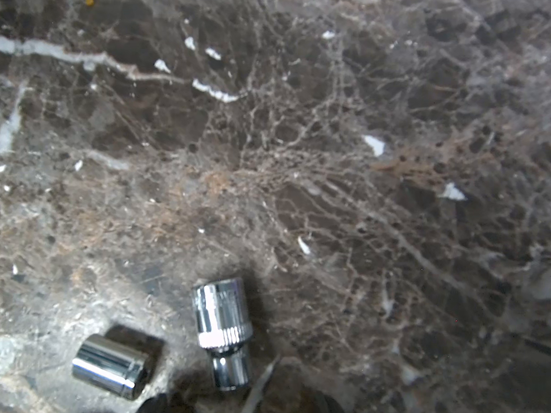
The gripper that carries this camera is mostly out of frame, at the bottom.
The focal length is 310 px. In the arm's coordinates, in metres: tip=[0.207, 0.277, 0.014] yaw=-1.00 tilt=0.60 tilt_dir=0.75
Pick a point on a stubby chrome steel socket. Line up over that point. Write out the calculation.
Stubby chrome steel socket: at (223, 327)
Where the gripper would land: (238, 402)
Error right in the picture ~ -0.003 m
Error up in the picture ~ 0.025 m
Picture right, in the arm's axes = (cos(yaw), sin(yaw)) = (cos(-1.00), sin(-1.00)) = (0.540, -0.841)
Picture up, in the arm's axes = (-sin(yaw), cos(yaw)) = (0.841, 0.540)
Move = error right * picture right + error up * picture up = -0.003 * (0.540, -0.841) + 0.025 * (0.841, 0.540) = (0.019, 0.016) m
Goal = tip + move = (0.207, 0.277) + (0.019, 0.016) = (0.226, 0.293) m
Distance to move = sqrt(0.019**2 + 0.016**2) = 0.025 m
Lined up to begin with (within 0.02 m)? 0.025 >= 0.02, so no
